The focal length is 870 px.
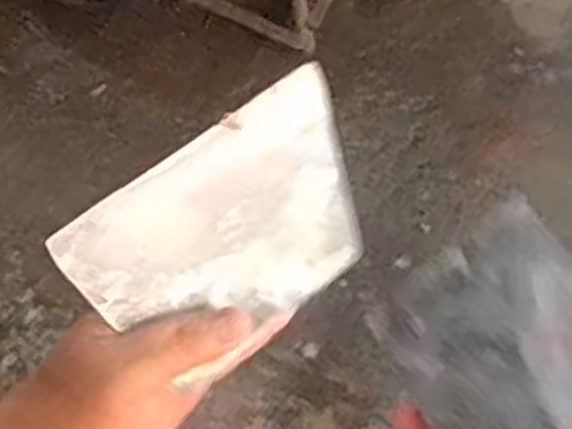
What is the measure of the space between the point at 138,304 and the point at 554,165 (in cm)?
148.9

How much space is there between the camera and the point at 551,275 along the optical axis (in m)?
0.414

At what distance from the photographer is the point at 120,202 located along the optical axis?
34.9cm

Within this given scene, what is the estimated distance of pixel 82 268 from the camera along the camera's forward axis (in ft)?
1.128

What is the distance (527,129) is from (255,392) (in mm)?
760

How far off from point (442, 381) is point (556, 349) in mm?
54

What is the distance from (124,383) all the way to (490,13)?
162.5 centimetres

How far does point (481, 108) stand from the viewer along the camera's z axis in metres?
1.770

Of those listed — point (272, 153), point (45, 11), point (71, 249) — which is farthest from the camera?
point (45, 11)

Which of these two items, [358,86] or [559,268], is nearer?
[559,268]

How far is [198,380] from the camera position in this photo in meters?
0.386

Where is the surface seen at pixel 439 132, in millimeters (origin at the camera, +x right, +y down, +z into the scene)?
(307, -165, 1743)

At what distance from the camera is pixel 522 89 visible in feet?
5.863

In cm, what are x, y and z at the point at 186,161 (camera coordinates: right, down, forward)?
(-4.2, -2.2, 36.4)

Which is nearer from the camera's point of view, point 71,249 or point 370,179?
point 71,249

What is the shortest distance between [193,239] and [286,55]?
4.582ft

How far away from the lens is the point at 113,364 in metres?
0.350

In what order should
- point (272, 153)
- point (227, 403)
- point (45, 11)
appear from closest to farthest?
point (272, 153)
point (227, 403)
point (45, 11)

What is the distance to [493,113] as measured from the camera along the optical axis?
1766mm

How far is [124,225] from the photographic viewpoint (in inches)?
13.81

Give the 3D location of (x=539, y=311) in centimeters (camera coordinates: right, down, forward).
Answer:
(11.7, 4.5, 40.9)

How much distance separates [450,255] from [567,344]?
6.7cm

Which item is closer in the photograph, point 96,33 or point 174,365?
point 174,365
